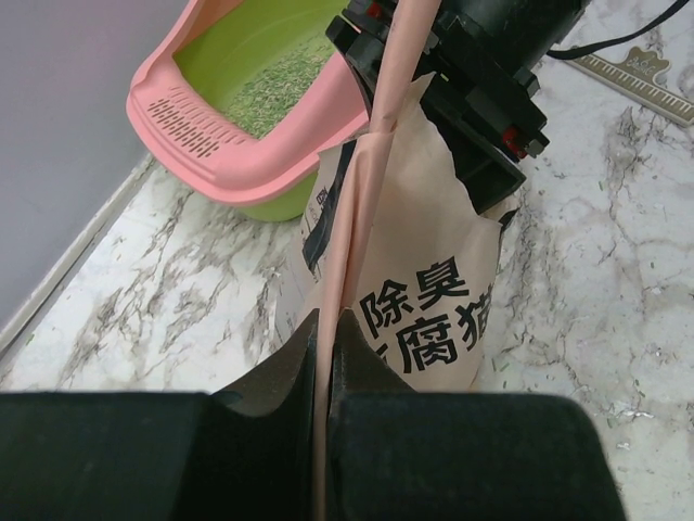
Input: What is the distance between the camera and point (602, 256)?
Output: roughly 35.9 cm
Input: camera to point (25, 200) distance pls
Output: roughly 45.4 cm
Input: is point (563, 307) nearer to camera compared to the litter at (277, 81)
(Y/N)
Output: Y
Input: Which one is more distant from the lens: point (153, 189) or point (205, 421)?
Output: point (153, 189)
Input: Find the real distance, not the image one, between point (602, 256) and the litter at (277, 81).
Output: roughly 42.5 cm
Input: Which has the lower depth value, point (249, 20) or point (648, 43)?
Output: point (648, 43)
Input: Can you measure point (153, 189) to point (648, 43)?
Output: roughly 58.5 cm
